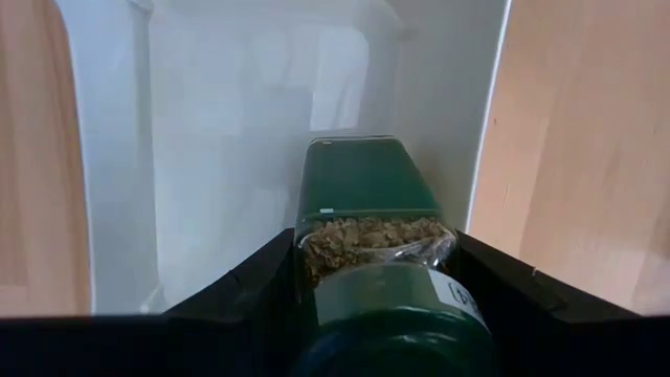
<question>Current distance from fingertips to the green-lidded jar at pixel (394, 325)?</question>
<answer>~0.047 m.</answer>
